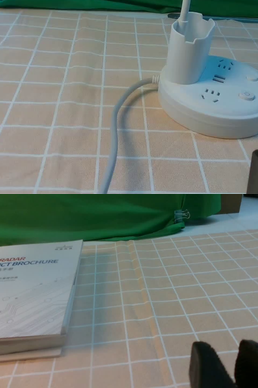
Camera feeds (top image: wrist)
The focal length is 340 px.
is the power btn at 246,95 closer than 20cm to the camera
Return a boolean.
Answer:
false
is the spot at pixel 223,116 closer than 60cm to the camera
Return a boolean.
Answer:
true
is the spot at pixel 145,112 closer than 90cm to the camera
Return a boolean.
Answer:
true
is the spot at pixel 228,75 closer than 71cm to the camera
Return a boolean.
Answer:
true
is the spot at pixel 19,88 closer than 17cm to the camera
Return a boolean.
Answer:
false
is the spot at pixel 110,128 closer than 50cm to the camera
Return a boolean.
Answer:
true
